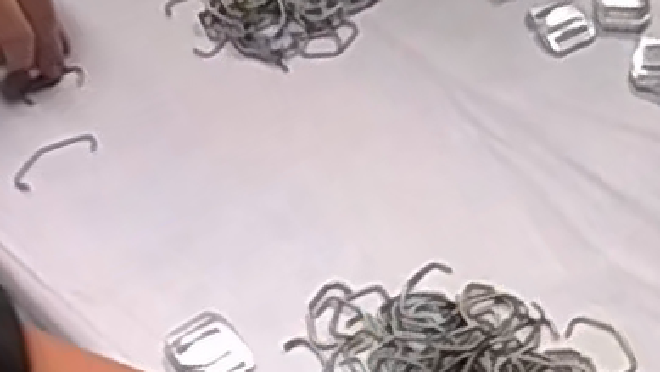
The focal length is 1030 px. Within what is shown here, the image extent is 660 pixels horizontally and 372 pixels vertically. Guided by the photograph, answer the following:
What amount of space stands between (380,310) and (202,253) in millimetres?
97

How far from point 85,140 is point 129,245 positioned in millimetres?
73

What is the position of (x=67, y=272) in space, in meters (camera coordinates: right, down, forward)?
(-0.128, 0.043, 0.529)

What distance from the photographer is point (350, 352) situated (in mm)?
483

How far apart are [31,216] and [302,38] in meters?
0.174

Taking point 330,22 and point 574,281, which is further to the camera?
point 330,22

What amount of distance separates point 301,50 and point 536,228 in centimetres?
17.6

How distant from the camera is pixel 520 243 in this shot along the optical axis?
50.2 centimetres

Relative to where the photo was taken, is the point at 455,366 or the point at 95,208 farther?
the point at 95,208

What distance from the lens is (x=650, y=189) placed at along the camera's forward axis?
50.8cm

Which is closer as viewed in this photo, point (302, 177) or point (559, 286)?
point (559, 286)

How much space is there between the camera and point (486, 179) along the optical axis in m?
0.524

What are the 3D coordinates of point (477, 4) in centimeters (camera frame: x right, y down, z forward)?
(8.5, -10.5, 59.3)

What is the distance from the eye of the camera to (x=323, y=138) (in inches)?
21.90

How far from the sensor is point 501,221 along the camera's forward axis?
20.07 inches

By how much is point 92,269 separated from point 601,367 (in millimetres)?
254

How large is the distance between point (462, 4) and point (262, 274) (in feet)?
0.657

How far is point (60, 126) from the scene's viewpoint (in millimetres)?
583

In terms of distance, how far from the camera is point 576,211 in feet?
1.668

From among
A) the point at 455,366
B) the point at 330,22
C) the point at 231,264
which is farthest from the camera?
the point at 330,22

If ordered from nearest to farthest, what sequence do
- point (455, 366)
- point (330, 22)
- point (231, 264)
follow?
point (455, 366) < point (231, 264) < point (330, 22)

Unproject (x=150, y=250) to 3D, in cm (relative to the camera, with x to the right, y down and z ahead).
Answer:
(-8.9, 3.3, 53.4)

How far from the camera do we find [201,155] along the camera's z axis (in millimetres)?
564
